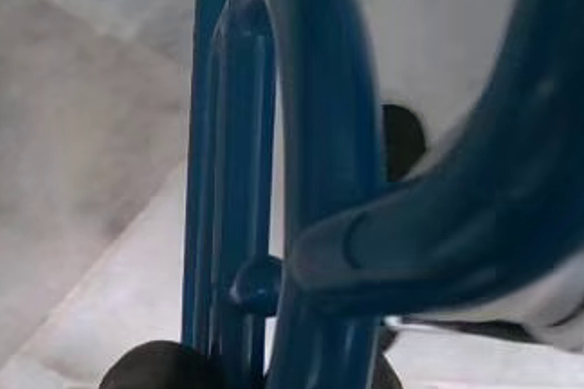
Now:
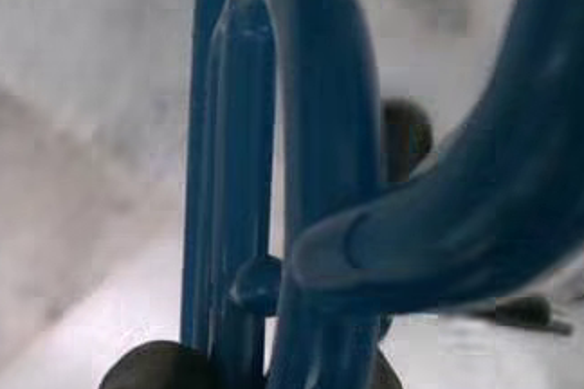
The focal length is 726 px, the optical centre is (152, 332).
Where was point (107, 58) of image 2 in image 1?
out of view
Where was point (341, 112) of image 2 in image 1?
on the gripper
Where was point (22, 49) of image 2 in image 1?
out of view
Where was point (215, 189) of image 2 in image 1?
on the gripper
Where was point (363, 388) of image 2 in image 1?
on the gripper
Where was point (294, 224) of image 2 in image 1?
on the gripper
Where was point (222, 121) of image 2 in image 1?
on the gripper
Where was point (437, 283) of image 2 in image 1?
on the gripper
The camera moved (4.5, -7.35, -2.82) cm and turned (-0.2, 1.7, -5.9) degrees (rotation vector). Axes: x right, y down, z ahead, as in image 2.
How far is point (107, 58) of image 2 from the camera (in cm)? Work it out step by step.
Match in image 1: out of view, so can't triangulate
Depth by eye ≈ 57.5 cm
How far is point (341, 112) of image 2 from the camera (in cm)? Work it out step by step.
Match in image 1: it moves with the camera, so can't triangulate
Depth by eye ≈ 6.5 cm
